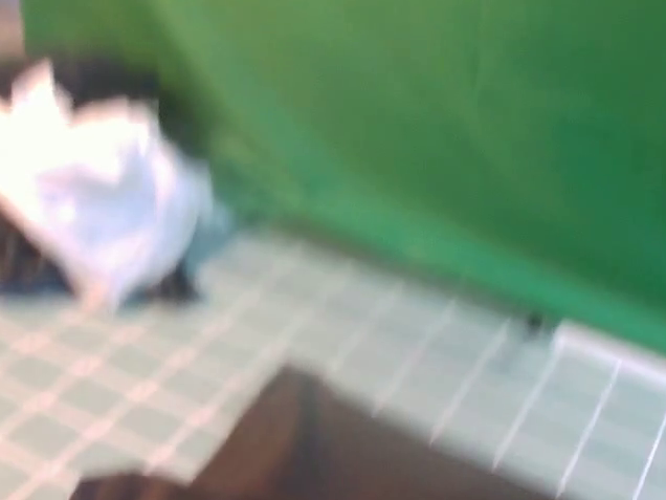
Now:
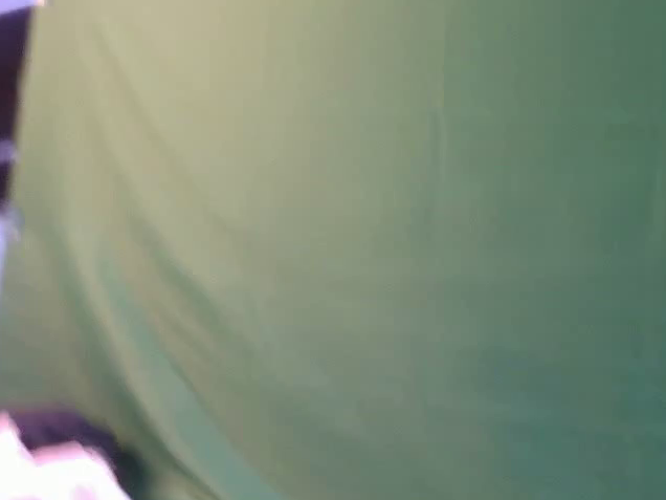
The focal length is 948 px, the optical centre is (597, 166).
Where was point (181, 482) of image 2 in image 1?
[235, 136]
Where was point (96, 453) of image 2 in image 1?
[143, 107]
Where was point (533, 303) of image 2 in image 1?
[596, 0]
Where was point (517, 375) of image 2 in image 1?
[575, 76]
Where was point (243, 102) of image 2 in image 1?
out of view
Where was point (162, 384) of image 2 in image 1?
[204, 38]
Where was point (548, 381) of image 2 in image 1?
[608, 86]
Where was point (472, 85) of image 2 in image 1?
out of view
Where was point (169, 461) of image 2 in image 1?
[219, 116]
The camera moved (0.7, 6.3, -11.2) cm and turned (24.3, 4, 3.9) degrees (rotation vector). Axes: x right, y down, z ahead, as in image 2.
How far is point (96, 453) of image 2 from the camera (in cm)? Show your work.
In image 1: (143, 107)
Lens distortion: small
Corrected for the turn = (143, 107) rotated by (-24.3, -4, -3.9) degrees = (30, 570)
Shift in y = 570 - 453 = 117 px
Pixels from centre = 570 - 166 = 404 px
Depth = (focal length * move down - pixels from centre * move ahead) / shift = (948 * 6.3 - 404 * (-11.2)) / 117 = (5972.4 - (-4524.8)) / 117 = 10497.2 / 117 = 89.7 cm
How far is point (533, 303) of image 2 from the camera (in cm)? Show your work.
In image 1: (596, 0)
Lens distortion: small
Corrected for the turn = (596, 0) rotated by (-24.3, -4, -3.9) degrees = (531, 412)
Shift in y = 412 - 303 = 109 px
Pixels from centre = 412 - 166 = 246 px
Depth = (focal length * move down - pixels from centre * move ahead) / shift = (948 * 6.3 - 246 * (-11.2)) / 109 = (5972.4 - (-2755.2)) / 109 = 8727.6 / 109 = 80.1 cm
